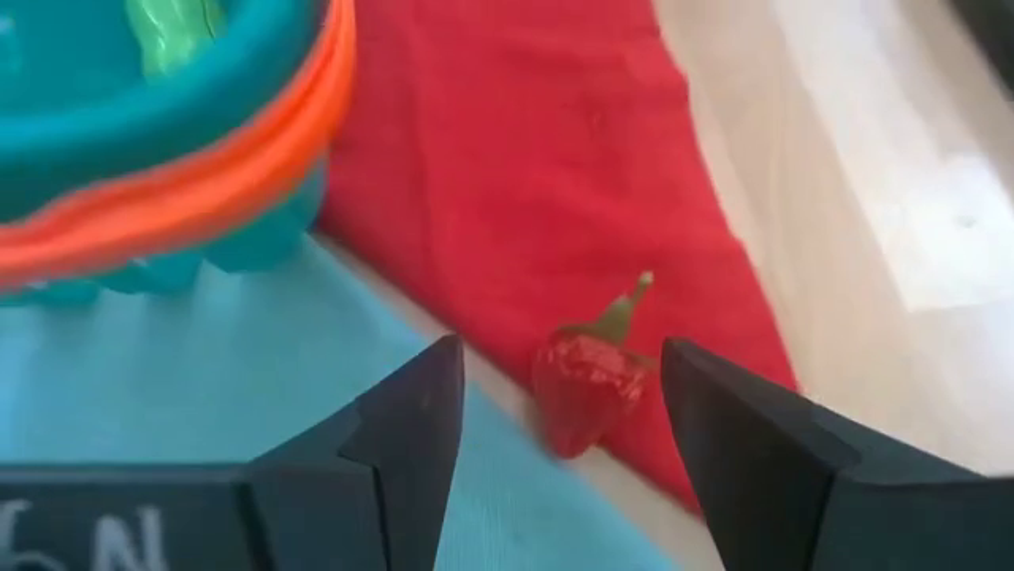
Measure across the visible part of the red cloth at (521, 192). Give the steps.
Actual size ≈ 14.1 cm
Opposite edges: (330, 191), (712, 193)
Apparent size = sqrt((712 - 330)^2 + (193 - 191)^2) = 382 px
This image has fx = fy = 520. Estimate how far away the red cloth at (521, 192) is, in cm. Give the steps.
Distance = focal length * actual size / apparent size = 520 * 14.1 / 382 = 19.2 cm
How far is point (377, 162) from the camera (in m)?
0.184
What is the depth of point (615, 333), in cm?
14.5
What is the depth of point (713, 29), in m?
0.236
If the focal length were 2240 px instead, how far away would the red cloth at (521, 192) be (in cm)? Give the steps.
Distance = focal length * actual size / apparent size = 2240 * 14.1 / 382 = 82.7 cm
